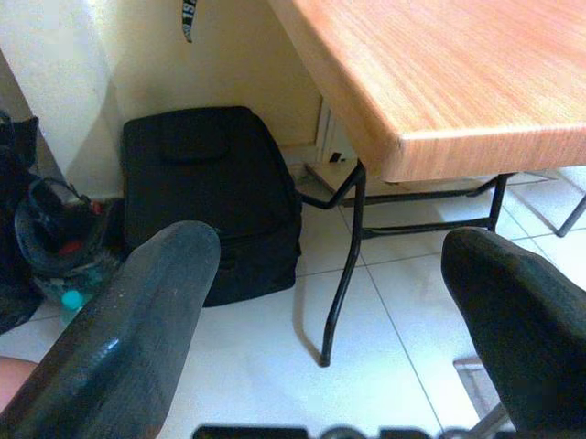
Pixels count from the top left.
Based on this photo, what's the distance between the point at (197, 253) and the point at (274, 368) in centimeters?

About 75.3 centimeters.

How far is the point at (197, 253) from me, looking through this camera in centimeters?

About 8.8 centimeters.

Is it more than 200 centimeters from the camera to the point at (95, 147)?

No.

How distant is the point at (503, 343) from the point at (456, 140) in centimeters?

About 8.6 centimeters.

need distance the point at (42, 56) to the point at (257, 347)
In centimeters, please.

About 72.0 centimeters.

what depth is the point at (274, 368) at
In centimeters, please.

About 77.8 centimeters.

